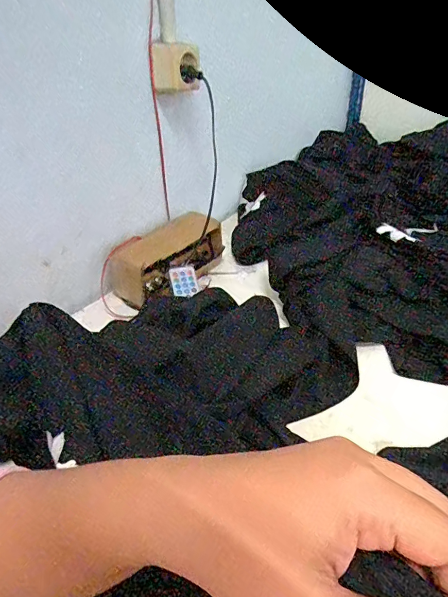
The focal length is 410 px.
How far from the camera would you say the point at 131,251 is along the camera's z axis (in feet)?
1.95

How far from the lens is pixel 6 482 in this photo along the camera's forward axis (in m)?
0.22

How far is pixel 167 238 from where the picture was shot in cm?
63.9

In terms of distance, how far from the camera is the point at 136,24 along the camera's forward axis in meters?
0.51

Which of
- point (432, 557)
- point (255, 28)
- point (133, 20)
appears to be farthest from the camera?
point (255, 28)

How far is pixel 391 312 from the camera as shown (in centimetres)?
54.0

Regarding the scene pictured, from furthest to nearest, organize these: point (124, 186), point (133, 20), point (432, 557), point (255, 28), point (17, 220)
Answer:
point (255, 28), point (124, 186), point (133, 20), point (17, 220), point (432, 557)

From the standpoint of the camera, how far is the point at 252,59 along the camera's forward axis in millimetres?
769

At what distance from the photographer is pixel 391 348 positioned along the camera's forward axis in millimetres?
510

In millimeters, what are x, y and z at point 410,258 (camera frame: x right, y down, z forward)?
(269, -58, 587)

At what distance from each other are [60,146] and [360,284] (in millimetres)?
420

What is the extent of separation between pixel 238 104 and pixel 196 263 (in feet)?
1.12

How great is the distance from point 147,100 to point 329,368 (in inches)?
17.28

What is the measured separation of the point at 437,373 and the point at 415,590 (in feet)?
1.24

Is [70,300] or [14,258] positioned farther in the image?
[70,300]

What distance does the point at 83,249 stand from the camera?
0.58m

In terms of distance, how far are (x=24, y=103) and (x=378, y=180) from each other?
61.7 cm

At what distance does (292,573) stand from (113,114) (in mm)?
530

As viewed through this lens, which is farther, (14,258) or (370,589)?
(14,258)

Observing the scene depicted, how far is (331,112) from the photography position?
3.576 ft

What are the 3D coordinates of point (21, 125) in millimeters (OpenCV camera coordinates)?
(-190, -163, 382)

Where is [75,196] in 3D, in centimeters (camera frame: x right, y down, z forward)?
(-19.1, -13.1, 52.4)

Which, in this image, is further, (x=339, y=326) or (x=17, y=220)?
(x=339, y=326)
